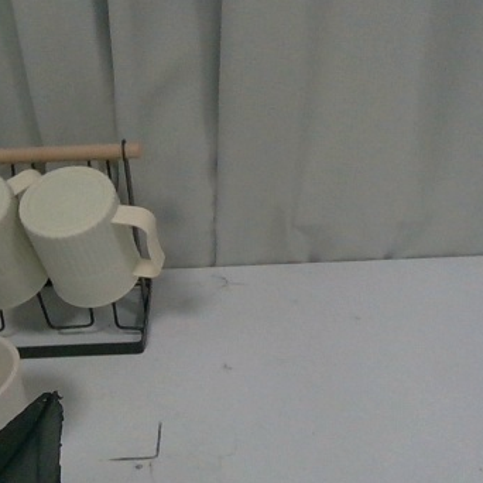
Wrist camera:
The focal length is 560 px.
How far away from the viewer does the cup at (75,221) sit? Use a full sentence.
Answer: In camera coordinates, the cup at (75,221) has a depth of 421 mm.
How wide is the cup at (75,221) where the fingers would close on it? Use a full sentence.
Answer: To grasp the cup at (75,221), the gripper must open about 87 mm.
